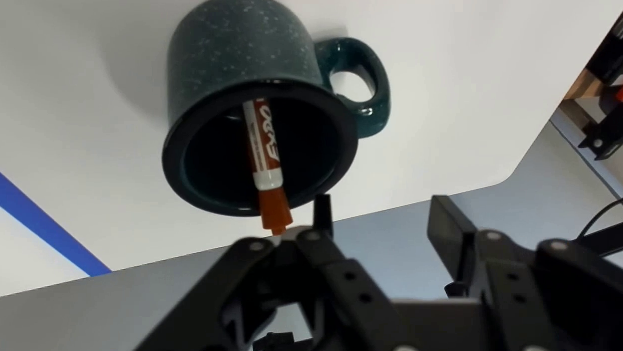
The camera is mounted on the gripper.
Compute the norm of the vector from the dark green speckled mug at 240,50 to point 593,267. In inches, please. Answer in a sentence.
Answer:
The distance is about 6.2 in.
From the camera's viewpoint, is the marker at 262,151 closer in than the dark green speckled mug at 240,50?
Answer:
no
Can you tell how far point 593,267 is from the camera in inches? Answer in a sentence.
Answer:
It's about 4.2 in away.
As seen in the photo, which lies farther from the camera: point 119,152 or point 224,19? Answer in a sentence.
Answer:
I think point 119,152.
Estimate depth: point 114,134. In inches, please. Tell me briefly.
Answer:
Somewhere near 10.5 in.
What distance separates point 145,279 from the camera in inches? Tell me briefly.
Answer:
43.7 in, roughly.
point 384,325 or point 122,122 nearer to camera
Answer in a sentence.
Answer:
Point 384,325 is the nearer one.
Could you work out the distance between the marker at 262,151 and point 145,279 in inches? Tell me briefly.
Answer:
About 42.0 in apart.
